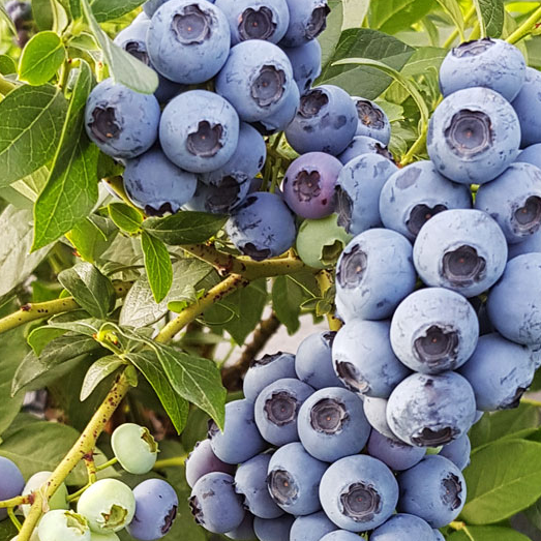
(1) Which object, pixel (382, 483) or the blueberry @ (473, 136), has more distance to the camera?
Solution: pixel (382, 483)
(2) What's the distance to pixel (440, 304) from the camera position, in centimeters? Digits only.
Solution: 20.5
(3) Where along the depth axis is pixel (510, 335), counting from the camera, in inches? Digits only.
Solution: 8.4
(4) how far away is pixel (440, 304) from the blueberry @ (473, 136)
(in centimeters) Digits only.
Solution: 3.0
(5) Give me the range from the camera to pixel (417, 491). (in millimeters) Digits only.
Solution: 253
